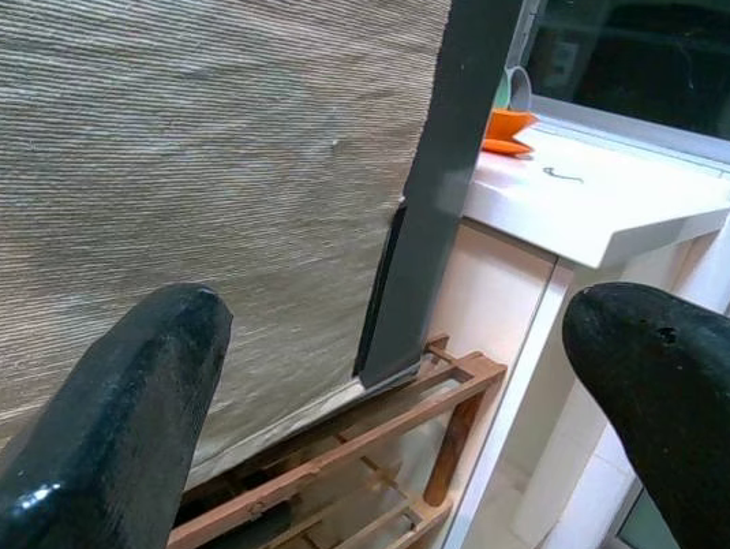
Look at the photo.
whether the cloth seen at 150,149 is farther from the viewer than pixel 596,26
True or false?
False

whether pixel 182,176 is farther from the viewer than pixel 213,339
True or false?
True

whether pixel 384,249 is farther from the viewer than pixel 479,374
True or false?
False

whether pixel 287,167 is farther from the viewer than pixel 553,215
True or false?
False

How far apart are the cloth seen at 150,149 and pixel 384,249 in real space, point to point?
That's roughly 0.17 m.

